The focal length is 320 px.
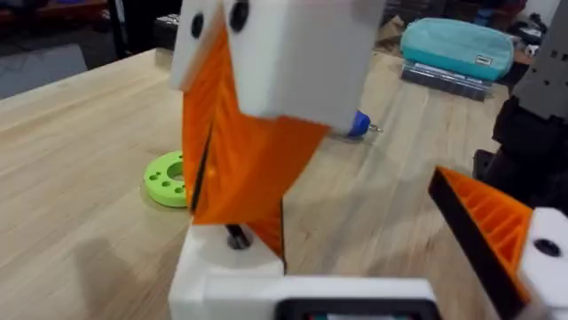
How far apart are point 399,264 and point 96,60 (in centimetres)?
313.0

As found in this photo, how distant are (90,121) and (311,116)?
0.49 m

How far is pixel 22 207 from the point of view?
1.146 feet

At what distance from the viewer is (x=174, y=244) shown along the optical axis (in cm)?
33.5

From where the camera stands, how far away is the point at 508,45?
713mm

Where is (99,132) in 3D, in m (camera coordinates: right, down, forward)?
(-0.266, -0.046, 0.472)

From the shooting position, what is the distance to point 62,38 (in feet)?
4.77

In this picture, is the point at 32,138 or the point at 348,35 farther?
the point at 32,138

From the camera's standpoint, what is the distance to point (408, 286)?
0.10 metres

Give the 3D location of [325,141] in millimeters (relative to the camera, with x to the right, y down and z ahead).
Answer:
(70, -34, 520)

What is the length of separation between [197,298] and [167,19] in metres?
0.76

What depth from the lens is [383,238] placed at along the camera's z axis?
0.37 m

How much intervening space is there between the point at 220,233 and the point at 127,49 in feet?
10.46

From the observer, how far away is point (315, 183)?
437 mm

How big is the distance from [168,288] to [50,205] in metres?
0.18

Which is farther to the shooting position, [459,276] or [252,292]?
[459,276]

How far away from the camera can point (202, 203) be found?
13.5 centimetres

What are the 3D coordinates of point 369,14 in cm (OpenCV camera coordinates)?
(2.7, -4.6, 10.0)

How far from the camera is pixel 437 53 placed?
731 mm

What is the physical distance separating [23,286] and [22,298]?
1.2 centimetres

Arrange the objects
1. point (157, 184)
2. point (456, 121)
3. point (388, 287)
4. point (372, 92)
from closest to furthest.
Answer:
1. point (388, 287)
2. point (157, 184)
3. point (456, 121)
4. point (372, 92)

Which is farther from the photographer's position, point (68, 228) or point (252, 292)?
point (68, 228)

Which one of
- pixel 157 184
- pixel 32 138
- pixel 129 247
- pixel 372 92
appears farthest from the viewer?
pixel 372 92
